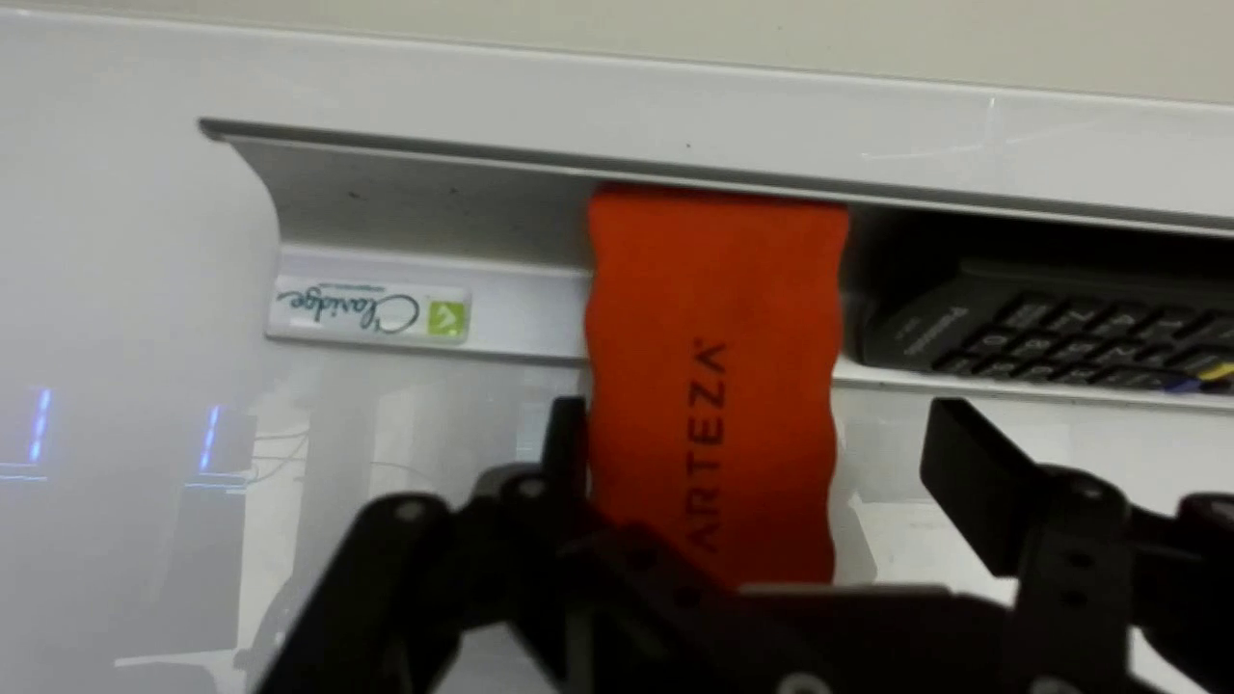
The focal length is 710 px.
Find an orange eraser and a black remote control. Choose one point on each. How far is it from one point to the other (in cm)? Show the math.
Orange eraser: at (714, 309), depth ≈ 15.5 cm
Black remote control: at (1080, 327), depth ≈ 16.5 cm
Gap in the image plane ≈ 8.6 cm
Depth gap = 16.5 - 15.5 = 1.0 cm
Distance = √(gap in the image plane² + depth gap²) = √(8.6² + 1.0²) = 8.7 cm
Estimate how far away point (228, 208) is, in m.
0.196
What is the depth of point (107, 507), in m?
0.181
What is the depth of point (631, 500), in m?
0.154
